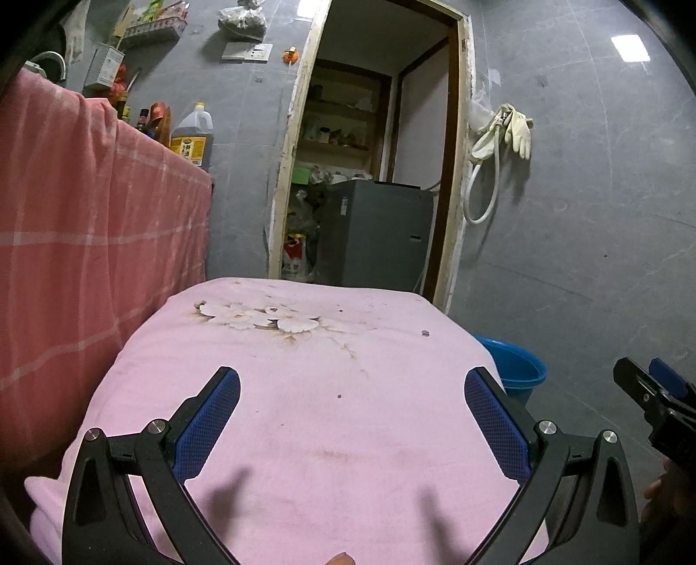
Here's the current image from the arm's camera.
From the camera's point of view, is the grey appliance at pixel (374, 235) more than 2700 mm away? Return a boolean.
false
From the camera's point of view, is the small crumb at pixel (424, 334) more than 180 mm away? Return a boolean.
true
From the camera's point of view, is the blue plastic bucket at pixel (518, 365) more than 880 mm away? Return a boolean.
false
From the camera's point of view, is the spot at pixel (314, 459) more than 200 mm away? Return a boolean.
false
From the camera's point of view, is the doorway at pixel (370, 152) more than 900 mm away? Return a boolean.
true
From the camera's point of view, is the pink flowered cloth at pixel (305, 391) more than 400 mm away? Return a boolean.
false
